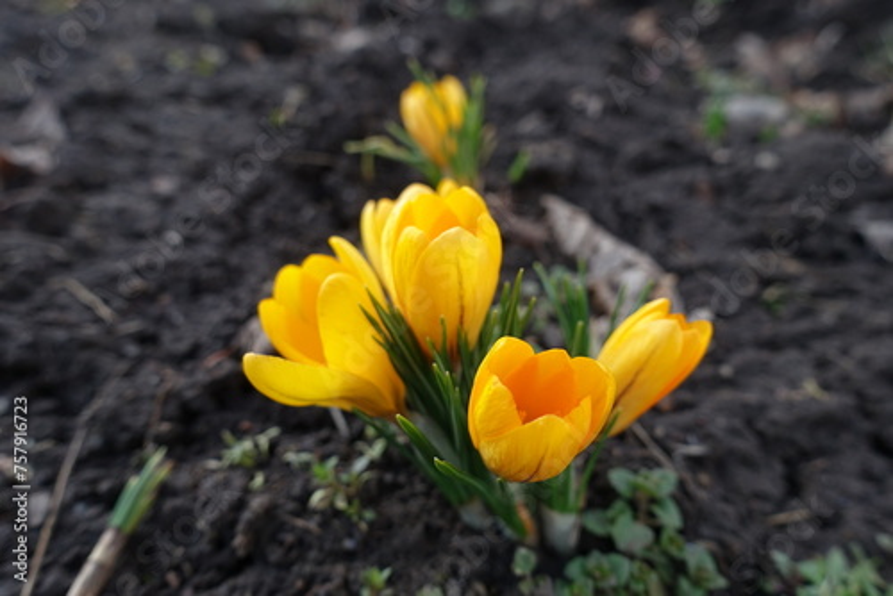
Between the yellow petal at <311, 384> and pixel <311, 493>, which is further from where the shot was taken?
A) pixel <311, 493> B) the yellow petal at <311, 384>
A) pixel <311, 493>
Give me the depth of the green sprout at <245, 450>.
A) 134mm B) 241mm
B) 241mm
How far off is the green leaf at <486, 495> from the yellow crocus flower at <325, 338>?
A) 89mm B) 48mm
B) 48mm
Does the small green seedling at <342, 480> appear closer to the camera than the yellow crocus flower at <325, 338> in this picture?
A) Yes B) No
B) No
How far is the yellow petal at <311, 384> to the green sprout at <245, 450>?
A) 67mm B) 127mm
A) 67mm
Please report the distance between the lens and the green leaf at <486, 495>.
A) 114mm B) 193mm C) 67mm
B) 193mm
What distance is pixel <204, 447> from the camera at?
A) 411mm B) 671mm C) 1095mm D) 252mm
D) 252mm
